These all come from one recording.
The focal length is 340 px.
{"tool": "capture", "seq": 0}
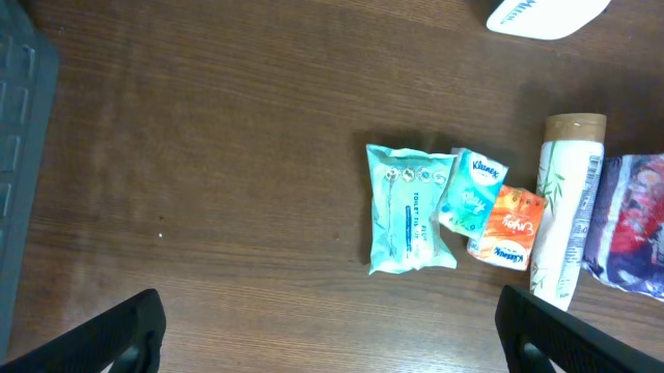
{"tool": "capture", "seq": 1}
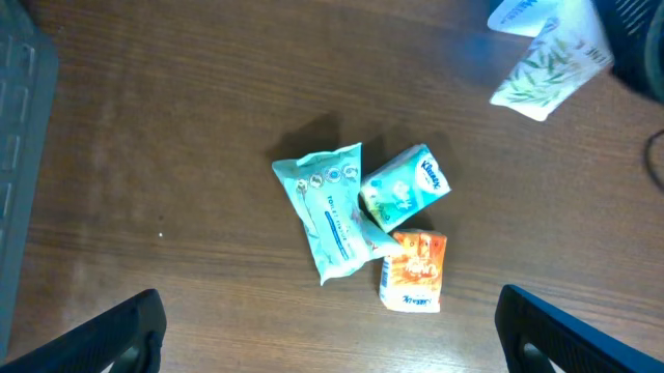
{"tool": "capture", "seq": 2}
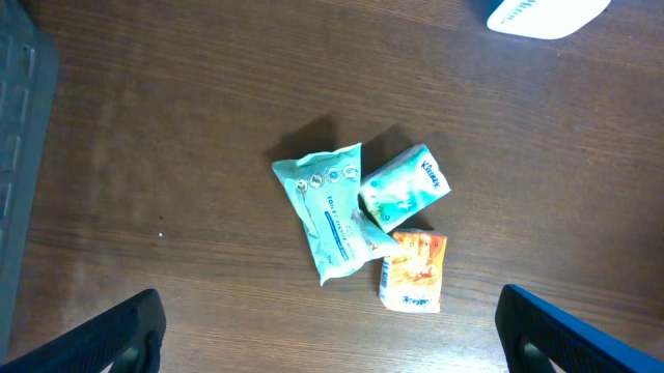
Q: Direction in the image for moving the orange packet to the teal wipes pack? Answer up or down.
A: Up
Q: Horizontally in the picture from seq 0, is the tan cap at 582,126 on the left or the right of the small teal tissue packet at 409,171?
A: Right
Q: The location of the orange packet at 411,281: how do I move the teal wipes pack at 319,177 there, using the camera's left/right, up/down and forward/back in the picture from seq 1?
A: 85 mm right, 96 mm down, 19 mm forward
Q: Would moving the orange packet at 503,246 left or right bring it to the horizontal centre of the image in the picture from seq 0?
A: Left
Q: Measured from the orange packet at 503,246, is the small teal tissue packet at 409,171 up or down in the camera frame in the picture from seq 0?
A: Up
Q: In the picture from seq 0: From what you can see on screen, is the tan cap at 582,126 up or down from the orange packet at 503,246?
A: Up
